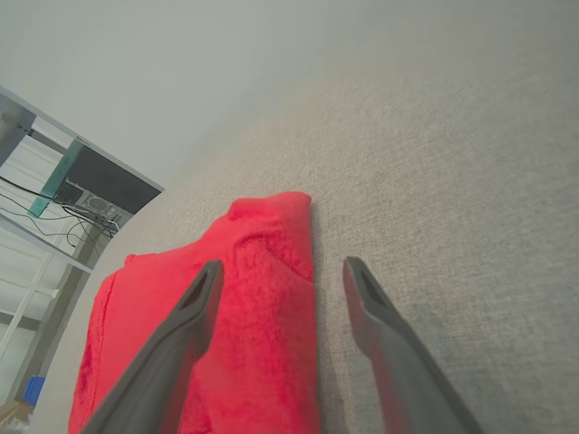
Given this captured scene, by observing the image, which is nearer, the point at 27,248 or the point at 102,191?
the point at 102,191

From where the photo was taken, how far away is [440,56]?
0.646ft

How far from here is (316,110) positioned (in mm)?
271

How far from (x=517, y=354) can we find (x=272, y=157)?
230 millimetres

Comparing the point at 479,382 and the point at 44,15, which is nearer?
the point at 479,382

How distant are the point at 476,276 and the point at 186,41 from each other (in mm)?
642

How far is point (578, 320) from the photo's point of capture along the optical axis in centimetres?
8.9

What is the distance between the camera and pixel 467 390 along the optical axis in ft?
0.319

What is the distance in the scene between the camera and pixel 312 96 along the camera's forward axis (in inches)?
11.54

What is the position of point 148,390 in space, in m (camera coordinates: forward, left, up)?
(0.058, 0.029, -0.036)

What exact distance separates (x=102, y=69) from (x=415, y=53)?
0.659 m

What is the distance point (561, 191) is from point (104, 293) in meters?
0.300

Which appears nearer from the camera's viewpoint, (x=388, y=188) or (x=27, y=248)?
(x=388, y=188)

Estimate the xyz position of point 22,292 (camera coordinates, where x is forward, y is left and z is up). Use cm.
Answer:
(181.9, 175.9, -48.9)

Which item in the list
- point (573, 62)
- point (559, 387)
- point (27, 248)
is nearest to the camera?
point (559, 387)

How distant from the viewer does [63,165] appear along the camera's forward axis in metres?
1.283

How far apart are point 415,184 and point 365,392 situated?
101mm

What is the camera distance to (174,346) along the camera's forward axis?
2.71 inches

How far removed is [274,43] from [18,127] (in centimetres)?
136.2

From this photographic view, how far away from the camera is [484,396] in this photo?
0.307 feet

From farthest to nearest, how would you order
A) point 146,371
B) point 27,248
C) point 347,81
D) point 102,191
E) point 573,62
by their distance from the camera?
1. point 27,248
2. point 102,191
3. point 347,81
4. point 573,62
5. point 146,371

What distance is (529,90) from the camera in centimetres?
14.1

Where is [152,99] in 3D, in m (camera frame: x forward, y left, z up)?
(0.673, 0.306, 0.261)
